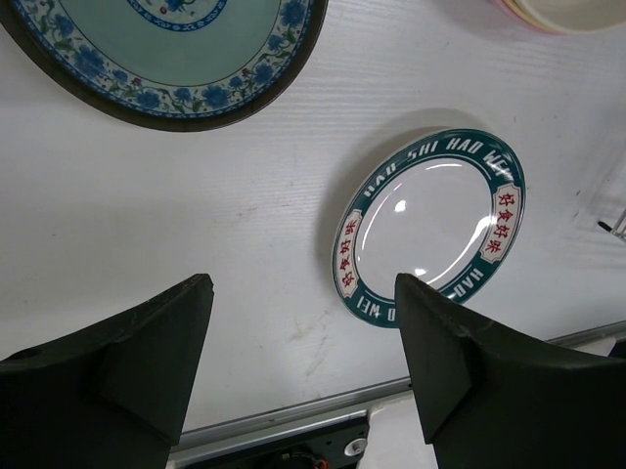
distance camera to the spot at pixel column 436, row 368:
4 inches
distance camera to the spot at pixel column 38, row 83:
7 inches
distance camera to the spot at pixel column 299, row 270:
12 inches
